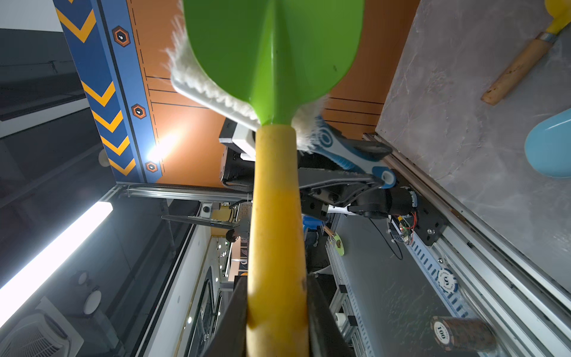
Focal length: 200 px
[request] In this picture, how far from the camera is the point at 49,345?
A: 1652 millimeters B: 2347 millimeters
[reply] A: 1652 millimeters
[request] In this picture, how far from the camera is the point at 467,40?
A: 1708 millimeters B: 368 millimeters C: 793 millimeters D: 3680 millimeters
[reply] B: 368 millimeters
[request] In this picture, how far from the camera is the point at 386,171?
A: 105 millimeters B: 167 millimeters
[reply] B: 167 millimeters
